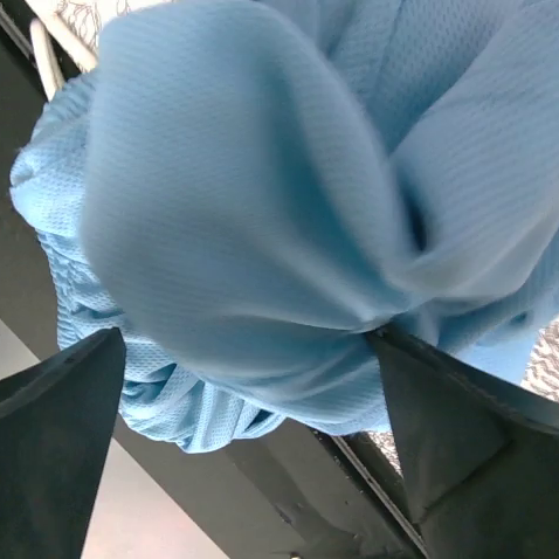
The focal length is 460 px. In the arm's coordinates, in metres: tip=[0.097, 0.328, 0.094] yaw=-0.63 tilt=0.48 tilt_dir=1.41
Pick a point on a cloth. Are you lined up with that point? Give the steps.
Cloth: pixel (421, 211)
Spot straight below the gripper: (250, 338)
Gap right in the image ≈ 0.046 m
Gap up in the image ≈ 0.049 m
Image right, in the arm's axes = (cos(yaw), sin(yaw)) = (cos(-0.63), sin(-0.63)) = (0.808, -0.589)
Image up, in the arm's axes = (-sin(yaw), cos(yaw)) = (0.589, 0.808)
Move = gap right × image right + gap up × image up = 0.046 × (0.808, -0.589) + 0.049 × (0.589, 0.808) = (0.066, 0.012) m
Target = tip + move = (0.097, 0.328) + (0.066, 0.012) = (0.163, 0.340) m
Length of the move = √(0.066² + 0.012²) = 0.067 m
Lined up (within 0.02 m)? 0.067 ≥ 0.02, so no
